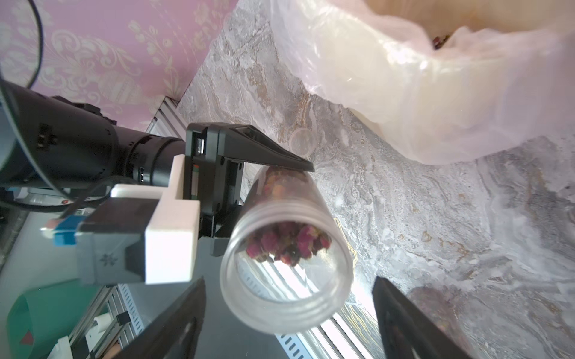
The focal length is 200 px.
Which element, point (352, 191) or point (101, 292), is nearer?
point (352, 191)

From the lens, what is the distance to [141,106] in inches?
23.54

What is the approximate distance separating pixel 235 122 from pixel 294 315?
0.454 metres

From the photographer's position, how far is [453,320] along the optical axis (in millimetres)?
229

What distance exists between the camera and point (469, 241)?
0.286m

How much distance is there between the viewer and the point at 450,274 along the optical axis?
0.292m

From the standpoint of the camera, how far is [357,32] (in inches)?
4.54

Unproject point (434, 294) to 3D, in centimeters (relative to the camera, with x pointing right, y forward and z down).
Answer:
(20.7, 28.4, 15.6)

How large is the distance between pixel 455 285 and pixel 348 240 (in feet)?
0.505

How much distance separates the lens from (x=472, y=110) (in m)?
0.106

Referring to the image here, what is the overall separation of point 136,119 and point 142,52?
186mm

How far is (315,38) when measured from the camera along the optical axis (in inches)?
5.51

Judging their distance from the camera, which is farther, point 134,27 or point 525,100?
point 134,27

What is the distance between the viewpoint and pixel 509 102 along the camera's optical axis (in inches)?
3.90

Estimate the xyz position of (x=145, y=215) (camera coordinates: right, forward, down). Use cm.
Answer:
(-6.8, 9.6, 1.8)

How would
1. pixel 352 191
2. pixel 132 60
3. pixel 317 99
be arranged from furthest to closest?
1. pixel 132 60
2. pixel 317 99
3. pixel 352 191

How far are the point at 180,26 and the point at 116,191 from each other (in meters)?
0.612
